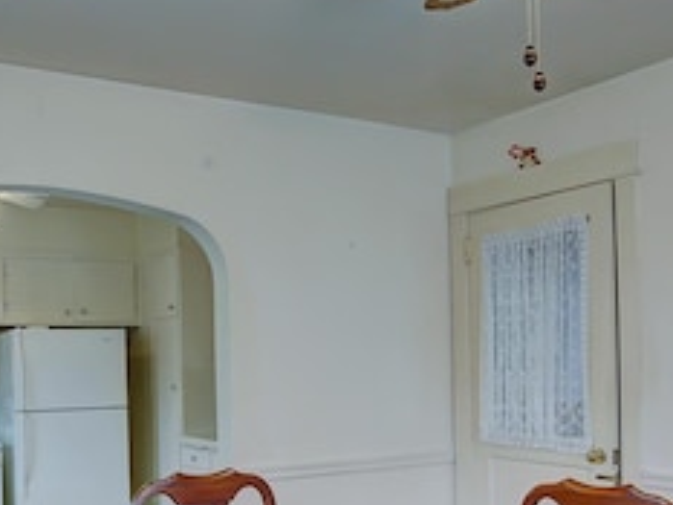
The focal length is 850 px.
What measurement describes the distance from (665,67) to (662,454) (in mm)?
1449

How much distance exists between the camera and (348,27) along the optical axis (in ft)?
9.70

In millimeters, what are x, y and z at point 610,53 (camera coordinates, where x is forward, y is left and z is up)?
(3364, -978, 694)

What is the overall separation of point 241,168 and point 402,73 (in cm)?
76

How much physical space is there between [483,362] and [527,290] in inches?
16.2

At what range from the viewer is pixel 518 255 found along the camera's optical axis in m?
3.93

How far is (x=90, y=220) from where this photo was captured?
18.9 feet

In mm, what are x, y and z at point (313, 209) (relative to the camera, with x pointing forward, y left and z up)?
(3857, 114, 173)

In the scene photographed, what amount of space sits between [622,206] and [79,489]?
138 inches

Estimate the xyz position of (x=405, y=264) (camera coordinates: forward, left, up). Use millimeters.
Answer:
(4112, -314, -75)

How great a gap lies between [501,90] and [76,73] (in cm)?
169

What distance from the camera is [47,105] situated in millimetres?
3222

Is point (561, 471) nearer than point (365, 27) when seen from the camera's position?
No

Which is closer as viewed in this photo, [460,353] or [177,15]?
[177,15]

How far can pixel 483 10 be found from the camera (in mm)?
2870

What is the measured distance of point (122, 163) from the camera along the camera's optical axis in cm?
336

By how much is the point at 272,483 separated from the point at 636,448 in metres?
1.46

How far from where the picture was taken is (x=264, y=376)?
3578mm

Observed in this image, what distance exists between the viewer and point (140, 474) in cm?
579

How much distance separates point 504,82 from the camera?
3594mm
